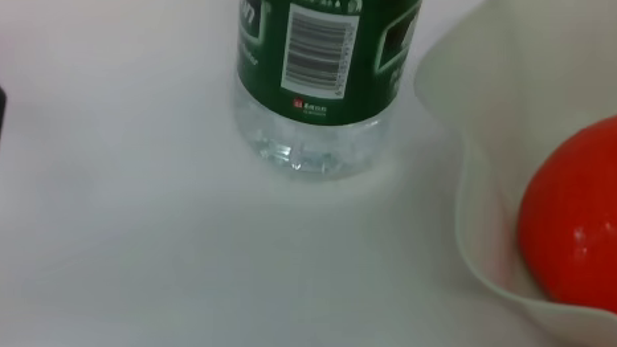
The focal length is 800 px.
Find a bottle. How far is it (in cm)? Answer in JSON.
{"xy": [326, 24], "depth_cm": 24.3}
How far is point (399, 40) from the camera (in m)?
0.257
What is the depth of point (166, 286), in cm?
26.2
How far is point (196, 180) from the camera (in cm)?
29.2
